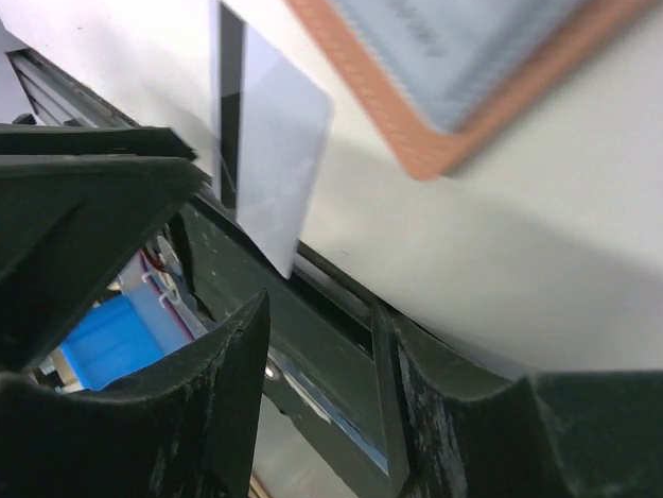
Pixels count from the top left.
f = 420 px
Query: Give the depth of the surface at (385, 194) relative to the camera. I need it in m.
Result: 0.100
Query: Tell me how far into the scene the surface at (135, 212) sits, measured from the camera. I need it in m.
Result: 0.133
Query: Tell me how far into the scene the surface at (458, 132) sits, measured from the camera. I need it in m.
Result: 0.071
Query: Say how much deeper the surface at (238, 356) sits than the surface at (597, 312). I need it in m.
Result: 0.033
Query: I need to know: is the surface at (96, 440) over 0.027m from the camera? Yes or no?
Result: yes
